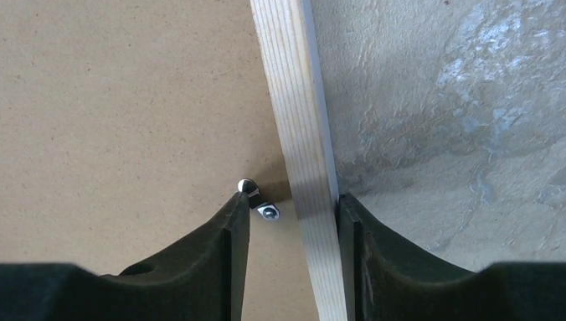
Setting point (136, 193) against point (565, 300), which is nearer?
point (565, 300)

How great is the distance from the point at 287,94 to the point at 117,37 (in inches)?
2.59

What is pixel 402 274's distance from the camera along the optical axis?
0.066m

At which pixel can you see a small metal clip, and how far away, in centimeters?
(259,204), 16.3 centimeters

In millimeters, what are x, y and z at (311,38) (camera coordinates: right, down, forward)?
(10, -41, 122)

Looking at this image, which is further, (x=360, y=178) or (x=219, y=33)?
(x=360, y=178)

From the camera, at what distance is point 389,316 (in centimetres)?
6.2

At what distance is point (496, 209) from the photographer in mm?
147

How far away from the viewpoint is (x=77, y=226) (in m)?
0.189

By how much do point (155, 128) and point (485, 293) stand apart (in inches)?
5.47

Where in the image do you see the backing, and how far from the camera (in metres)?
(88, 82), 0.146 metres

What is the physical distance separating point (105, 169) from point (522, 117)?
172mm

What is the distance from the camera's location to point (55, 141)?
163 millimetres

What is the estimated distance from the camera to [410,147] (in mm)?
140

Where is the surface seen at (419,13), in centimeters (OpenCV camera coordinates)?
(4.5, -4.8, 11.7)

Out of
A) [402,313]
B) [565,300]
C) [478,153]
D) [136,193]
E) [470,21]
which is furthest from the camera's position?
[136,193]

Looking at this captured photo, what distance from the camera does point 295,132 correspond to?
133mm

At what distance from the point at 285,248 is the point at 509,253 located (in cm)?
10.2

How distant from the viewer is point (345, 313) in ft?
0.556
